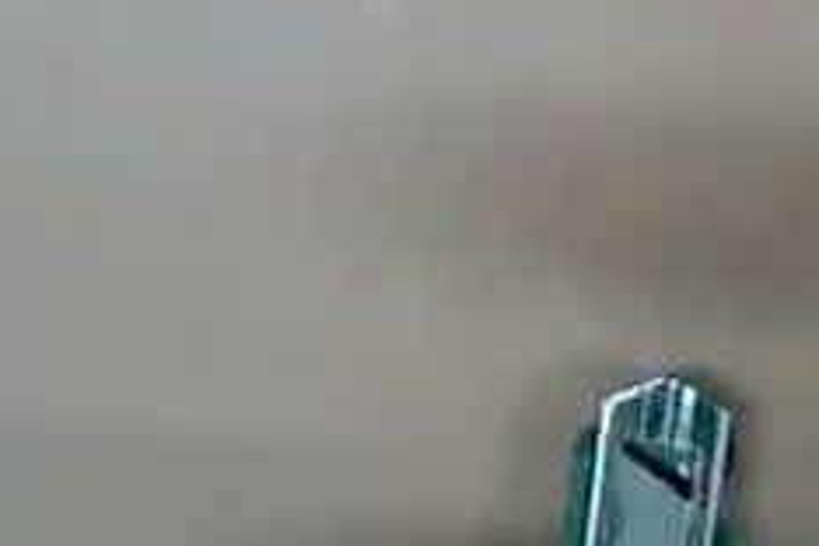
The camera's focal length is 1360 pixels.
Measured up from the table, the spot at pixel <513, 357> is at 0.0 cm.
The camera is 23.2 cm above the table.
